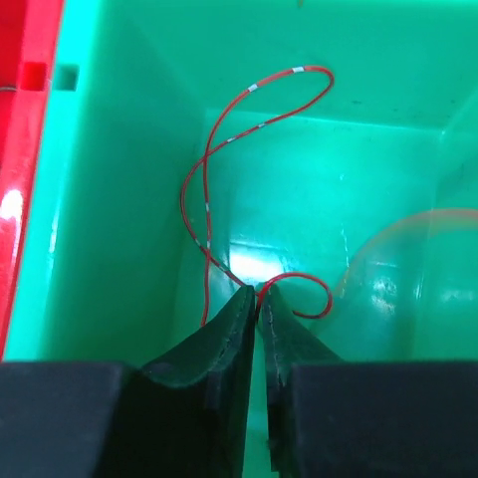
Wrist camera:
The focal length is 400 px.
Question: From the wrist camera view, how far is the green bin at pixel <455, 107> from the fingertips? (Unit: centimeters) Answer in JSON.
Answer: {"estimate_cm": 9.3}

